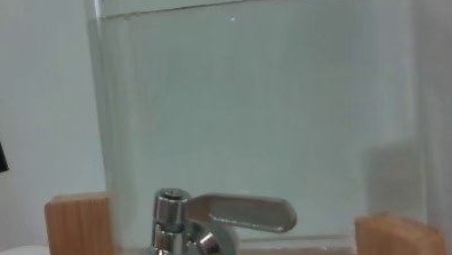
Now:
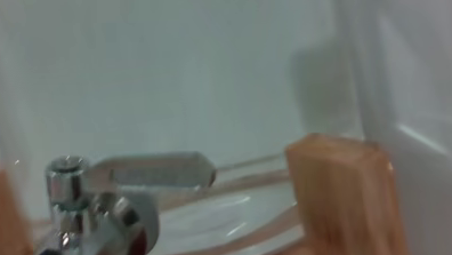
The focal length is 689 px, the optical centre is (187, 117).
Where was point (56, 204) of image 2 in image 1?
[158, 224]
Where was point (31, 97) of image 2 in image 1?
[147, 138]
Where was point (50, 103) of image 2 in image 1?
[162, 146]
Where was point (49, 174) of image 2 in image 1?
[157, 198]
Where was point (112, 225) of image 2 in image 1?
[198, 253]
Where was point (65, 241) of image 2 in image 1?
out of view
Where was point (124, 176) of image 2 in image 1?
[220, 210]
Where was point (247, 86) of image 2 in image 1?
[330, 161]
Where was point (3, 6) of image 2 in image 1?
[142, 60]
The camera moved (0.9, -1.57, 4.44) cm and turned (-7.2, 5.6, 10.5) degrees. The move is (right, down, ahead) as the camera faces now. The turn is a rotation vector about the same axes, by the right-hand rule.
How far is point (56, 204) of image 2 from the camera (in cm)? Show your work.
Match in image 1: (158, 224)
Lens distortion: small
With the camera's turn undone = (158, 224) rotated by (7.2, -5.6, -10.5) degrees = (103, 147)
Disparity in y = 147 − 204 = -57 px
Pixels from centre = 147 − 117 = 30 px
Depth = (focal length × move down − pixels from centre × move ahead) ÷ disparity = (689 × (-1.57) − 30 × 4.44) ÷ (-57) = (-1081.73 − 133.2) ÷ (-57) = -1214.93 ÷ (-57) = 21.3 cm
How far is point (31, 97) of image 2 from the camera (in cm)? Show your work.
Match in image 1: (147, 138)
Lens distortion: small
With the camera's turn undone = (147, 138) rotated by (7.2, -5.6, -10.5) degrees = (75, 65)
Disparity in x = 75 − 31 = 44 px
Pixels from centre = 75 − 187 = -112 px
Depth = (focal length × move right − pixels from centre × move ahead) ÷ disparity = (689 × 0.9 − (-112) × 4.44) ÷ 44 = (620.1 − (-497.28)) ÷ 44 = 1117.38 ÷ 44 = 25.4 cm
